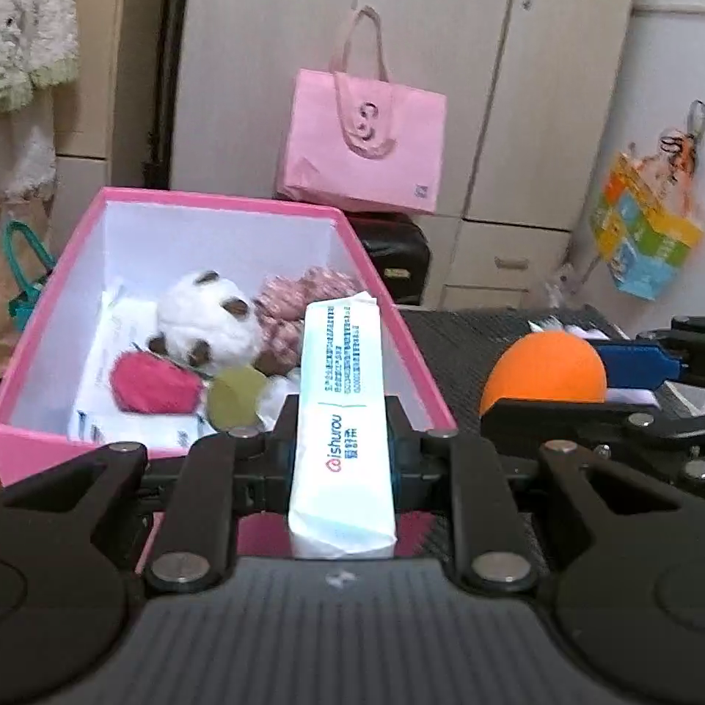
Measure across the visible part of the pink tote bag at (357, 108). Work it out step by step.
True span ≈ 31.1 cm
Edges: (294, 95), (444, 126)
Span in pixels = √((444 − 294)² + (126 − 95)²) = 153 px
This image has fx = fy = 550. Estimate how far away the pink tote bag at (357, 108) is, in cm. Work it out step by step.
Distance from the camera = focal length × true span / span in pixels = 550 × 31.1 / 153 = 111.8 cm
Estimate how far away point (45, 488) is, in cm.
7.8
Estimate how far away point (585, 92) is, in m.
1.198
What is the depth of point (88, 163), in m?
1.203
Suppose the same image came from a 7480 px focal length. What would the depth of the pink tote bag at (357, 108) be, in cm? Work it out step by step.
Distance from the camera = focal length × true span / span in pixels = 7480 × 31.1 / 153 = 1520.4 cm
